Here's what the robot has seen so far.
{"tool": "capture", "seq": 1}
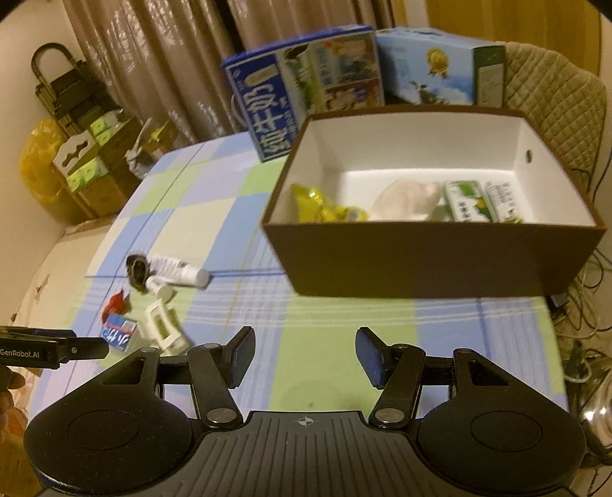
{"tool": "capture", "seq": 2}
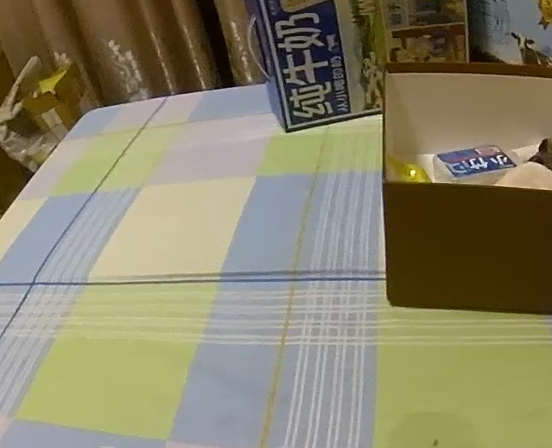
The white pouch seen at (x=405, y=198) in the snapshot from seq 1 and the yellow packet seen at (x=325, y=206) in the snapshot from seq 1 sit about 10.0 cm from each other.
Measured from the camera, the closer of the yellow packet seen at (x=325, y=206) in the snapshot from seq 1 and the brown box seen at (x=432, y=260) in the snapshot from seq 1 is the brown box.
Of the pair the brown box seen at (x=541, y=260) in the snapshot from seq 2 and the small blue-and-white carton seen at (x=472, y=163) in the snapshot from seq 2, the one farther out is the small blue-and-white carton.
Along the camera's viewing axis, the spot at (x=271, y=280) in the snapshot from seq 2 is 46.7 cm out.
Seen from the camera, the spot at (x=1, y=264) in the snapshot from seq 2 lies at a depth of 56.4 cm.
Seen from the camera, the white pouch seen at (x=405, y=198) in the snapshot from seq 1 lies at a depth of 33.2 cm.
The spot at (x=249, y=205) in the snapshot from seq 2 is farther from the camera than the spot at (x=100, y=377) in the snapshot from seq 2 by 16.5 cm.
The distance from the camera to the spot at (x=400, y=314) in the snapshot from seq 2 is 41.2 cm.
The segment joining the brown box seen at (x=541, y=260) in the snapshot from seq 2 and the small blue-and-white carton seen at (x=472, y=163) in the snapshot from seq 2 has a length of 17.8 cm.
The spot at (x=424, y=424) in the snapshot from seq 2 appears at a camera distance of 32.6 cm.
